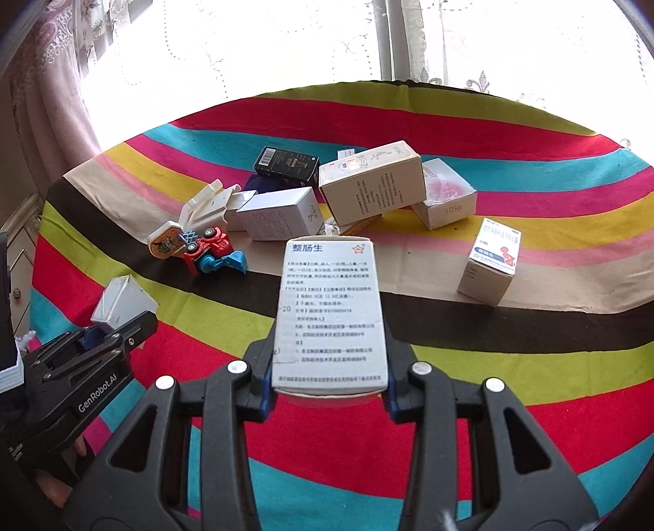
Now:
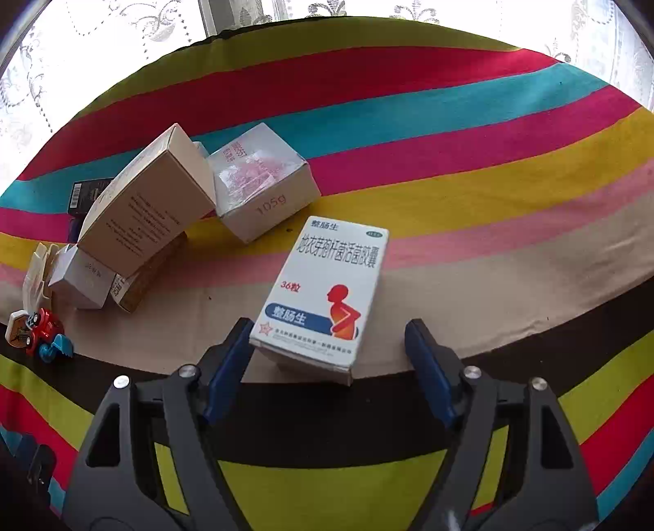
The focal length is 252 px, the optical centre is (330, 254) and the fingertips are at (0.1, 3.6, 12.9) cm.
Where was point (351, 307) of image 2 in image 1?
[510, 255]
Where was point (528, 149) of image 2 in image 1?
[591, 209]
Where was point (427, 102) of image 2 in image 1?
[535, 170]
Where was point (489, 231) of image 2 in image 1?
[562, 254]
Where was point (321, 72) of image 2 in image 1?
[472, 133]
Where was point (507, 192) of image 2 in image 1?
[575, 233]
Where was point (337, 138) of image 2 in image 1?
[481, 181]
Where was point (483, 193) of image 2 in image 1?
[561, 232]
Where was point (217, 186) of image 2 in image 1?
[426, 188]
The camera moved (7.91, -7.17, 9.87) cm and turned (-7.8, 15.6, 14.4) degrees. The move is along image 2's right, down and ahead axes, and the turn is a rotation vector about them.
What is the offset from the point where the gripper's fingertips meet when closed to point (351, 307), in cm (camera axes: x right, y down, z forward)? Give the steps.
Match in image 1: (510, 255)
Lens distortion: too large to triangulate
Depth ≈ 9.1 cm
Right of the camera = (x − centre x) × depth / focal length = (351 − 330) × 9.1 / 252 = 0.8 cm
Down from the camera = (y − centre y) × depth / focal length = (307 − 254) × 9.1 / 252 = 1.9 cm
From the fingertips = (right, down, depth) − fingertips = (0.8, 1.9, 9.1) − (0.1, 3.6, 12.9) = (0.7, -1.7, -3.8) cm
Between the fingers? no
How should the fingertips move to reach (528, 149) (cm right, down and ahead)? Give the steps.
Match in image 1: (591, 209)
Lens distortion: too large to triangulate
Depth ≈ 14.5 cm
Right of the camera ≈ 16.2 cm
Down from the camera ≈ -8.6 cm
From the fingertips = (right, down, depth) − fingertips = (16.2, -8.6, 14.5) − (0.1, 3.6, 12.9) = (16.1, -12.2, 1.6) cm
Between the fingers? no
